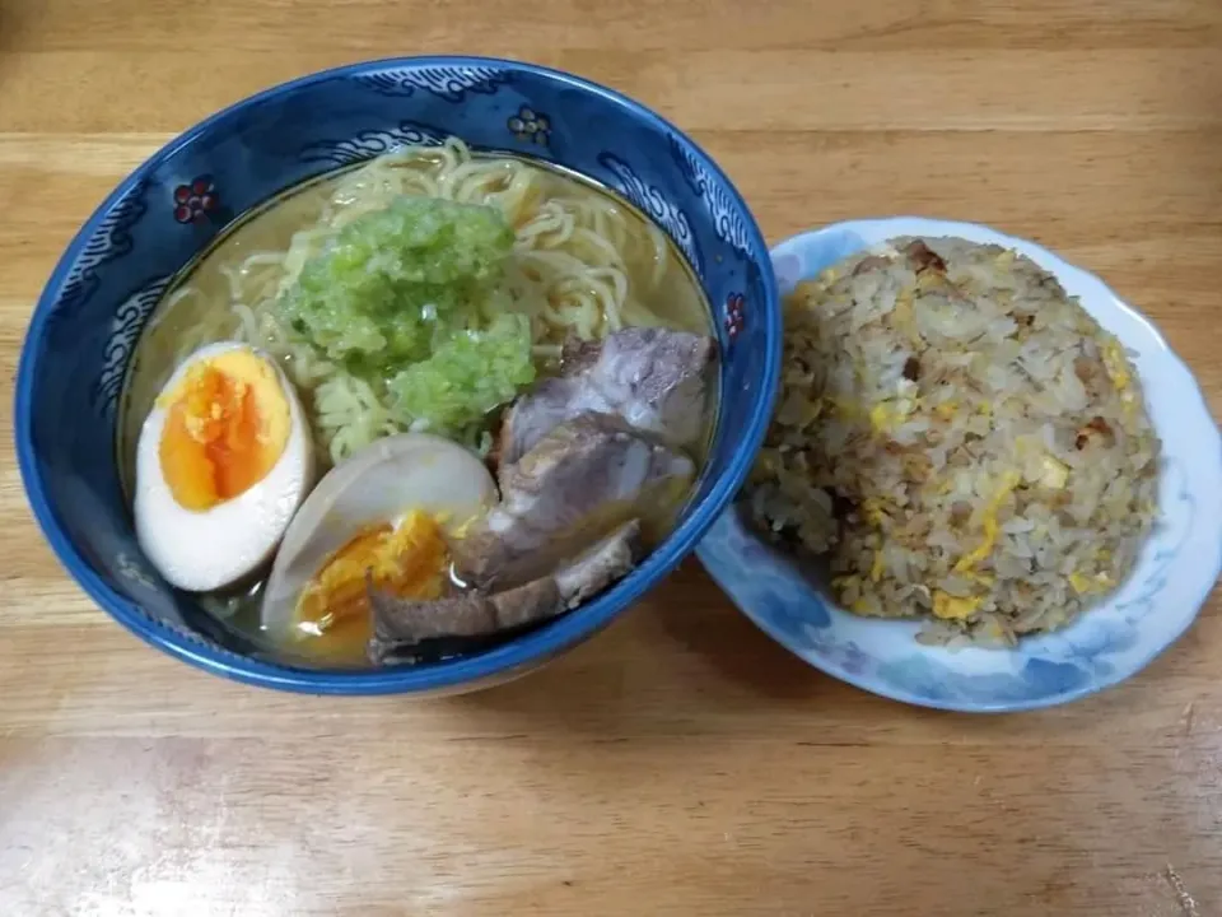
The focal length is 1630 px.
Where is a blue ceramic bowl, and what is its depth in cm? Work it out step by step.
Position in the image: (315, 147)
Edges: (15, 420), (735, 191)
Size in the image = sqrt((735 - 15)^2 + (420 - 191)^2) = 756 px
Physical size: about 19.1 cm
Depth = focal length * physical size / size in the image = 1630 * 19.1 / 756 = 41.2 cm
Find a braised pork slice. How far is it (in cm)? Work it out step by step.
Position in the image: (497, 606)
Edges: (369, 642), (637, 558)
Size in the image = sqrt((637 - 369)^2 + (642 - 558)^2) = 281 px
Physical size: about 6.3 cm
Depth = focal length * physical size / size in the image = 1630 * 6.3 / 281 = 36.5 cm
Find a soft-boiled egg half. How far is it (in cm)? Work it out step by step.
Position in the image: (219, 466)
Edges: (191, 591), (247, 347)
Size in the image = sqrt((247 - 191)^2 + (591 - 347)^2) = 250 px
Physical size: about 6.3 cm
Depth = focal length * physical size / size in the image = 1630 * 6.3 / 250 = 41.1 cm
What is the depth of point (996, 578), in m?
0.445
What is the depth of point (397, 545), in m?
0.397
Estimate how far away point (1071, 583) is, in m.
0.444
